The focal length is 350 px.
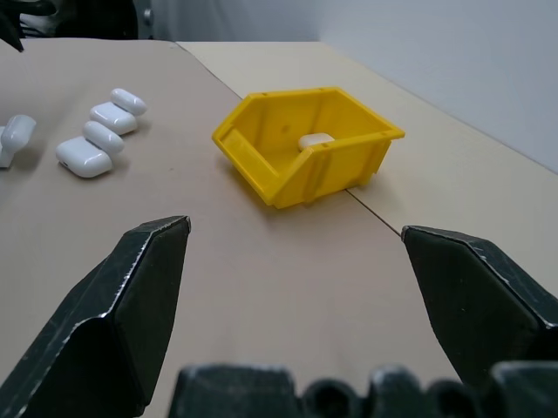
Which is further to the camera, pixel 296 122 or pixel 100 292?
pixel 296 122

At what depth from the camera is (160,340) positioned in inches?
2.89

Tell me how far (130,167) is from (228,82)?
28.6 cm

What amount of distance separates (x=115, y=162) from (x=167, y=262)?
0.296 m

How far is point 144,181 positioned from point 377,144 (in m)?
0.236

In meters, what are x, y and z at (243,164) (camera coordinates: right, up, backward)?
(-0.031, 0.042, -0.331)

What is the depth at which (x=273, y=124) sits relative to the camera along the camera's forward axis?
1.281ft

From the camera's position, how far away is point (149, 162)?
1.145 feet

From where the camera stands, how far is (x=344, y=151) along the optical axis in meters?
0.323

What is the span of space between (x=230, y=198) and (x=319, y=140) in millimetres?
151

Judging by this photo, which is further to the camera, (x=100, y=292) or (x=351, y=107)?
(x=351, y=107)

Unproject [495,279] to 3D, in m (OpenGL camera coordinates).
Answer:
(0.041, -0.014, -0.064)

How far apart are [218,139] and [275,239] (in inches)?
5.03

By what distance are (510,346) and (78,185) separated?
1.079 feet

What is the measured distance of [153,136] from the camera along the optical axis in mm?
387

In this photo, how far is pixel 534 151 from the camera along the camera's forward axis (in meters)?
0.561

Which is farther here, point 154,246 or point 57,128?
point 57,128

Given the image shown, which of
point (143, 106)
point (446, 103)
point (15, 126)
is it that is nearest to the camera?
point (15, 126)

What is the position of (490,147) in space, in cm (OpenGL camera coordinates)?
(36.0, 10.1, -57.3)

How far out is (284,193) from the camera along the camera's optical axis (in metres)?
0.310

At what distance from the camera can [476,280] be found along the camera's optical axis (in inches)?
2.70

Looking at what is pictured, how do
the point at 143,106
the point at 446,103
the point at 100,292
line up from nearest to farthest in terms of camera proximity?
the point at 100,292
the point at 143,106
the point at 446,103

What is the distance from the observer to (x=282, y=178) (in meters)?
0.299
